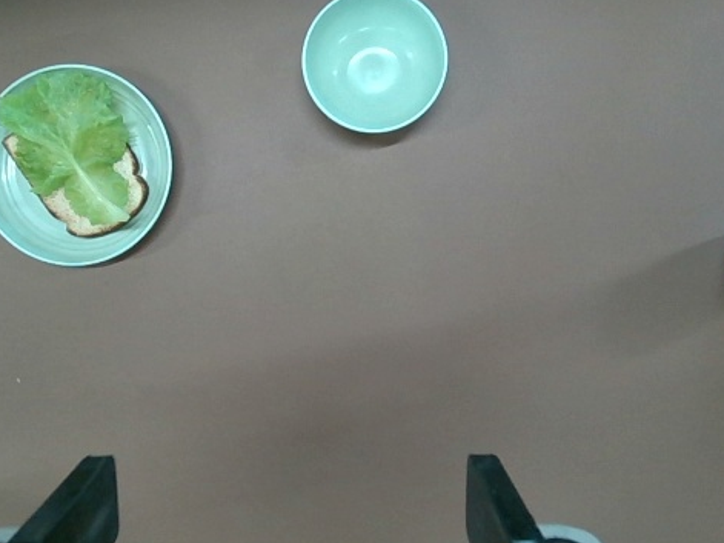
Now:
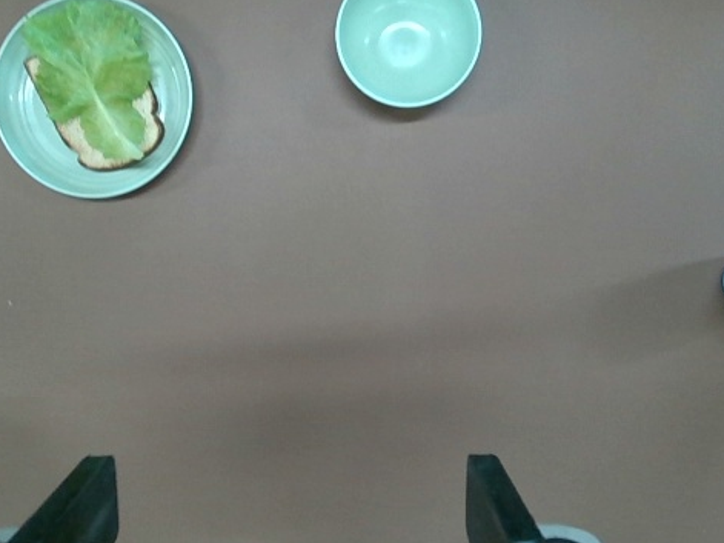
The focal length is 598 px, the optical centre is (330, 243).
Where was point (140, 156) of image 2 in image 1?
[127, 217]
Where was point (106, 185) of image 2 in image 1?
[98, 250]
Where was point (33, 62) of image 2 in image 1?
[11, 140]
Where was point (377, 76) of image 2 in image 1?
[350, 105]
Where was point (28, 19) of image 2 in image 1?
[1, 99]
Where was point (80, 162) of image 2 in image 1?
[69, 231]
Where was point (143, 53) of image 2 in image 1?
[117, 116]
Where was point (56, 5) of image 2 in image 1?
[26, 81]
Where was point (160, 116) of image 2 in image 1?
[142, 174]
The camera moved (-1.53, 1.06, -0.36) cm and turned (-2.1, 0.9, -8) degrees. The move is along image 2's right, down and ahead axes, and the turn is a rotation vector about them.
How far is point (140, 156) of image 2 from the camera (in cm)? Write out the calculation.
Same point in image 1: (127, 217)
Lens distortion: small
With the camera's turn undone = (127, 217) rotated by (2.1, -0.9, 8) degrees = (123, 166)
Parallax in x = 123 - 140 = -17 px
Pixels from centre = 123 - 330 = -207 px
Depth = (focal length * move right - pixels from centre * move ahead) / parallax = (598 * (-1.53) - (-207) * (-0.36)) / (-17) = (-914.94 - 74.52) / (-17) = -989.46 / (-17) = 58.2 cm
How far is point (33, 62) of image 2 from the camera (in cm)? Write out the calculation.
Same point in image 1: (11, 140)
Lens distortion: small
With the camera's turn undone = (11, 140) rotated by (2.1, -0.9, 8) degrees = (15, 71)
Parallax in x = 15 - 33 = -18 px
Pixels from centre = 15 - 330 = -315 px
Depth = (focal length * move right - pixels from centre * move ahead) / parallax = (598 * (-1.53) - (-315) * (-0.36)) / (-18) = (-914.94 - 113.4) / (-18) = -1028.34 / (-18) = 57.1 cm
